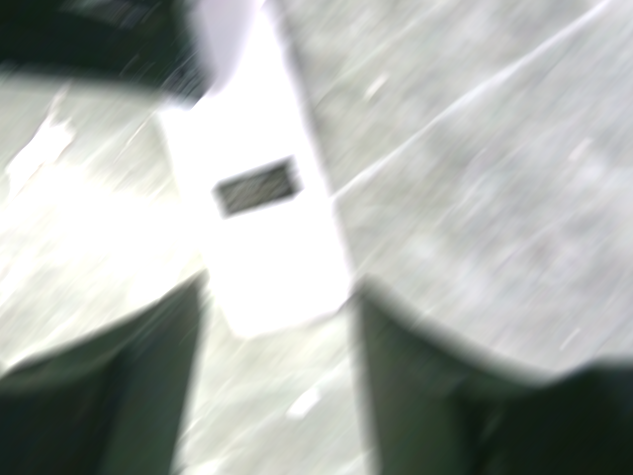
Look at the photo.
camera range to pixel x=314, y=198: 18.1 centimeters.
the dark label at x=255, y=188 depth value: 17.7 centimeters.
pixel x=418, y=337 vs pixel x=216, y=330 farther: Pixel x=216, y=330.
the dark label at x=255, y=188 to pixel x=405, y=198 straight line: 7.0 centimeters.
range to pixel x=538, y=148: 20.0 centimeters.
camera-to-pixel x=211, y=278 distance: 20.5 centimeters.
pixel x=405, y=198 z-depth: 20.1 centimeters.
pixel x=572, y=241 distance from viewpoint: 21.2 centimeters.
